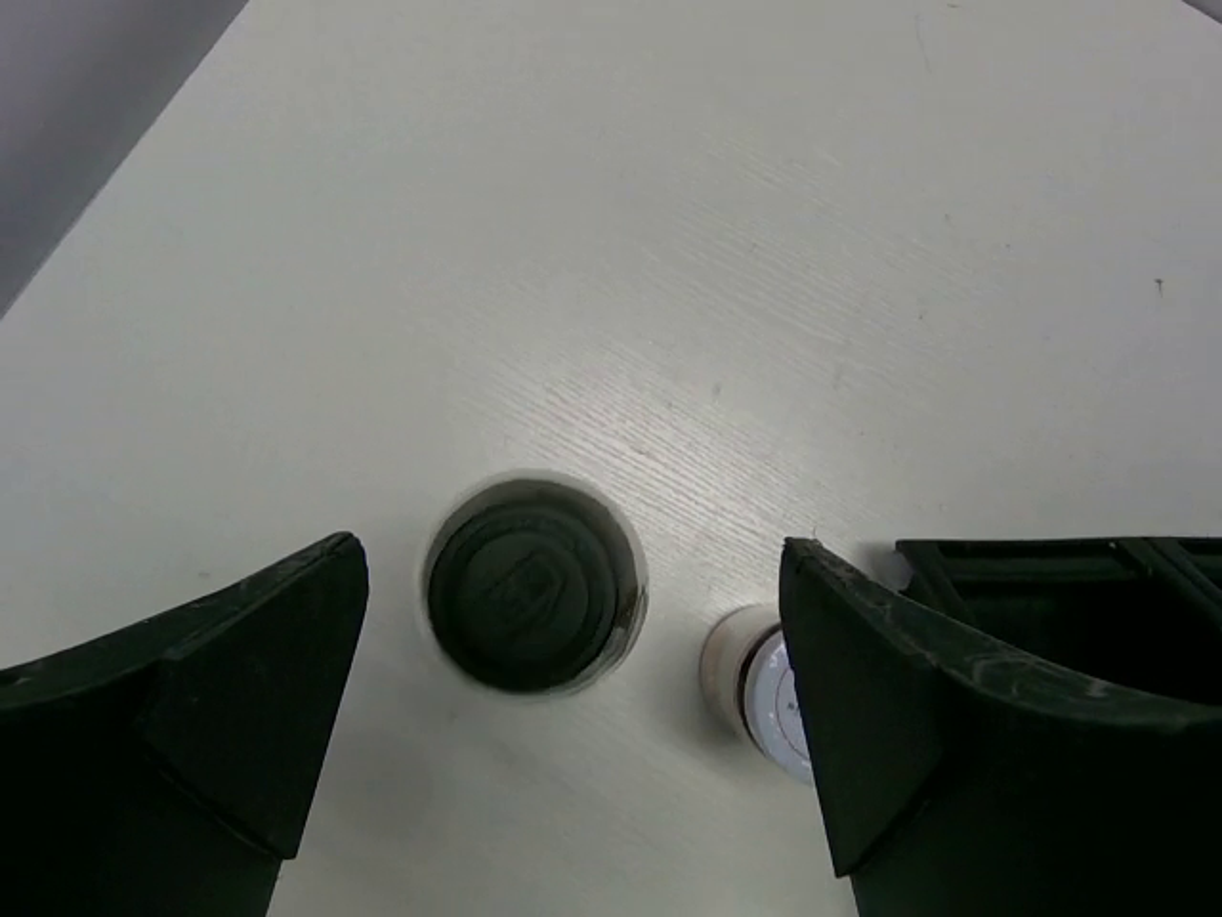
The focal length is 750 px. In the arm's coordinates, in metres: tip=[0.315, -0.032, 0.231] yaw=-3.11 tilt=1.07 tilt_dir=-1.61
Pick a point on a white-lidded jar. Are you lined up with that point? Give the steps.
White-lidded jar: pixel (749, 688)
Spot straight below the gripper: (569, 550)
Gap right in the image ≈ 0.078 m
Gap up in the image ≈ -0.041 m
Image right, in the arm's axes = (cos(yaw), sin(yaw)) = (cos(-3.11), sin(-3.11)) = (-1.000, -0.032)
Image up, in the arm's axes = (-sin(yaw), cos(yaw)) = (0.032, -1.000)
Move = gap right × image right + gap up × image up = 0.078 × (-1.000, -0.032) + (-0.041) × (0.032, -1.000) = (-0.079, 0.039) m
New position = tip + move = (0.315, -0.032) + (-0.079, 0.039) = (0.236, 0.007) m
Distance to move = √((-0.079)² + 0.039²) = 0.088 m
Lined up (within 0.02 m)? 0.088 ≥ 0.02, so no
